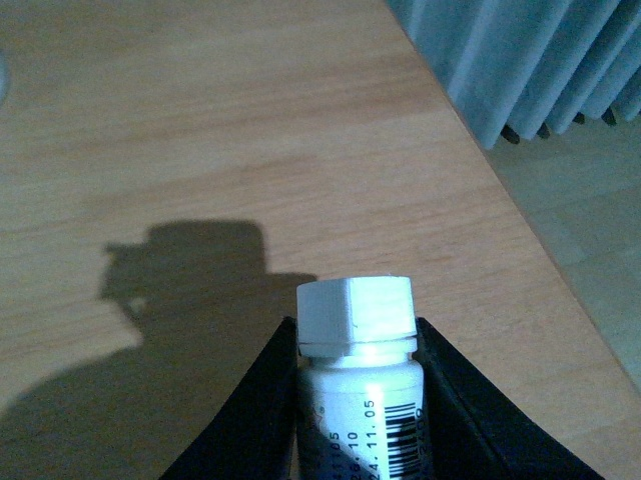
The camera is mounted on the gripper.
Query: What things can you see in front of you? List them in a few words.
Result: White bottle, black gripper fingers, wooden surface, blue curtain, floor
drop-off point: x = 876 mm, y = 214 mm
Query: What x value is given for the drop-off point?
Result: 876 mm
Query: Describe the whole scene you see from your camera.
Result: A white bottle with a white cap and dark printed text is between two black gripper fingers, above a light wooden surface. A dark shadow falls across the wood to the left. Pleated blue fabric hangs at the upper right, with a pale floor beneath it.
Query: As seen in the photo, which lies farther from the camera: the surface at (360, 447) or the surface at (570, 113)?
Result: The surface at (570, 113)
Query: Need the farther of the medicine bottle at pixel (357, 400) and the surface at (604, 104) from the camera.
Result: The surface at (604, 104)
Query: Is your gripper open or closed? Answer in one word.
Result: Closed
